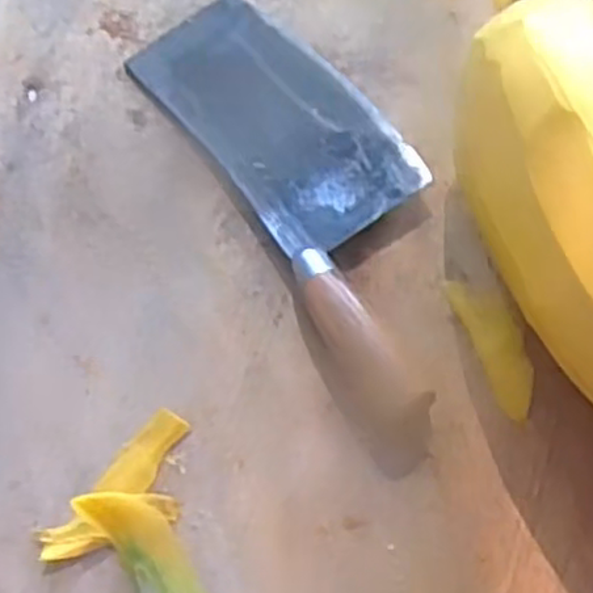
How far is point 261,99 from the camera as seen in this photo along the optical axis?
483 mm

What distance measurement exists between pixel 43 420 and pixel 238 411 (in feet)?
0.317

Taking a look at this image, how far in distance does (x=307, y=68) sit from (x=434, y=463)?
230mm

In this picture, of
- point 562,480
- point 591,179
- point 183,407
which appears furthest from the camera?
point 183,407

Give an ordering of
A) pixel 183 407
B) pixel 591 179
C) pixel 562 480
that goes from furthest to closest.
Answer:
pixel 183 407
pixel 562 480
pixel 591 179

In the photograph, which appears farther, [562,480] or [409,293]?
[409,293]

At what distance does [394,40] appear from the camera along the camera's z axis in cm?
49.5

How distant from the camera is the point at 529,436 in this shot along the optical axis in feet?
1.336

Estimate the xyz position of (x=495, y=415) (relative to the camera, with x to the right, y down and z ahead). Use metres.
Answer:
(0.099, 0.059, 0.413)

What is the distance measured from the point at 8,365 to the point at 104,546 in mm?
107

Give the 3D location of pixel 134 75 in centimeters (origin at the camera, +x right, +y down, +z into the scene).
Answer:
(-9.0, -12.5, 51.3)

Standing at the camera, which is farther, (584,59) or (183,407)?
(183,407)

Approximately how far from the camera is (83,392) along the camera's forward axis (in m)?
0.446

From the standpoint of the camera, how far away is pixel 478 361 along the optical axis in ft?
1.389

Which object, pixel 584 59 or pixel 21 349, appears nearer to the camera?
pixel 584 59

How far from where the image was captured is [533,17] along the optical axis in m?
0.370

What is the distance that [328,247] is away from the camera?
0.439m

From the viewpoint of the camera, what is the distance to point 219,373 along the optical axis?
441 millimetres

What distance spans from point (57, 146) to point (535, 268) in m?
0.287

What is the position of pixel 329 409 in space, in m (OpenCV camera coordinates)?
(0.017, 0.057, 0.422)

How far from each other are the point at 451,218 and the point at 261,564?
0.664 ft

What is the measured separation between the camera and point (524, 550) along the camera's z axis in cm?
38.9

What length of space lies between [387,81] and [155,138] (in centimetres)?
13.3
